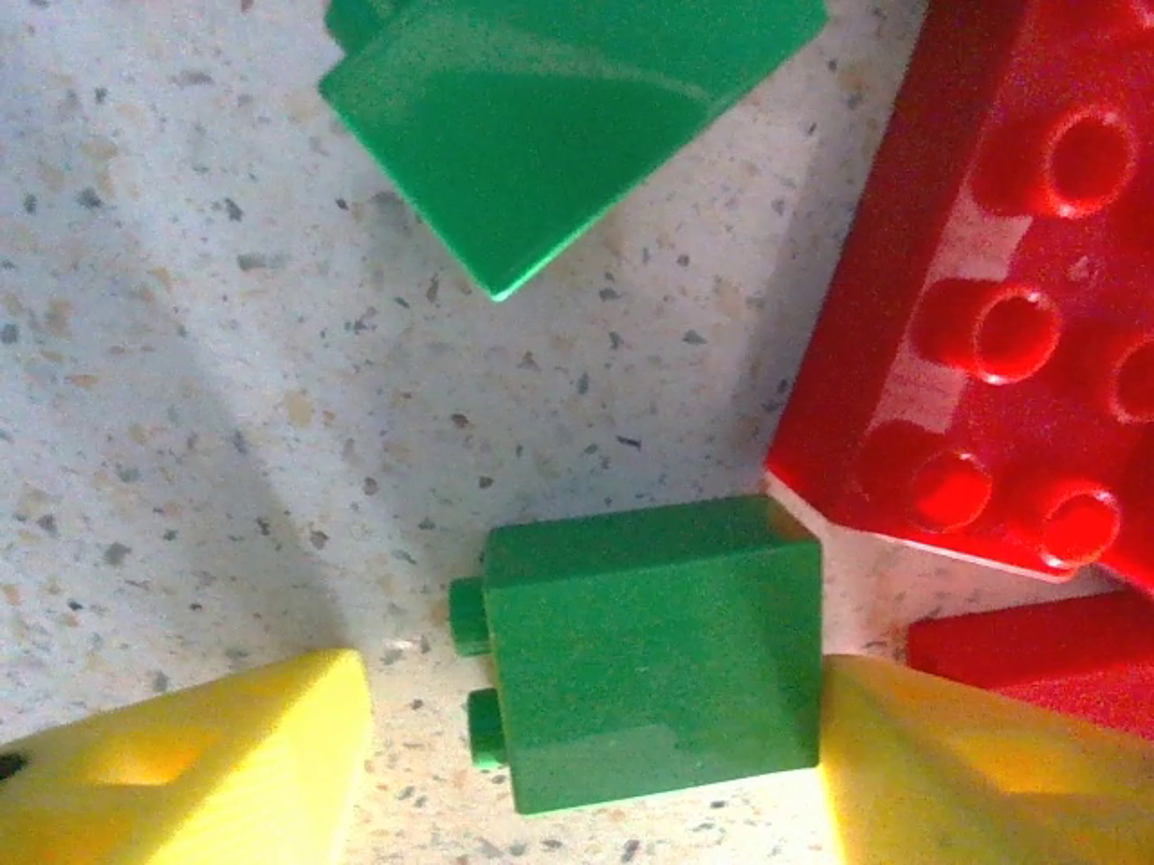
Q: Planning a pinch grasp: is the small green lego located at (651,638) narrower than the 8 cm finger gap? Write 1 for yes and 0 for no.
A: 1
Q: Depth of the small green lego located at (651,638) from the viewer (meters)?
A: Looking through the camera, the small green lego located at (651,638) is about 0.079 m away.
